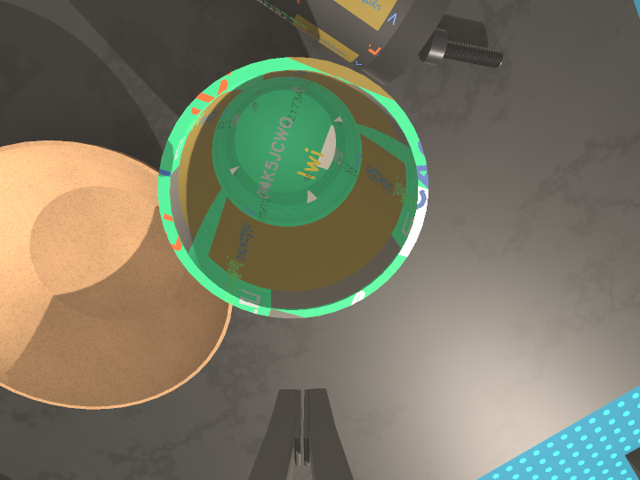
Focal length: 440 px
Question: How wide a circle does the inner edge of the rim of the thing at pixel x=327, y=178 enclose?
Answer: 3.5 inches

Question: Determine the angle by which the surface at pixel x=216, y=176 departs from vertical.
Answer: 8°

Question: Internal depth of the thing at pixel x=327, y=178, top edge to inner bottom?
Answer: 4.9 inches

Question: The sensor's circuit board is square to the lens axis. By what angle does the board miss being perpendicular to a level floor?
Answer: 67°

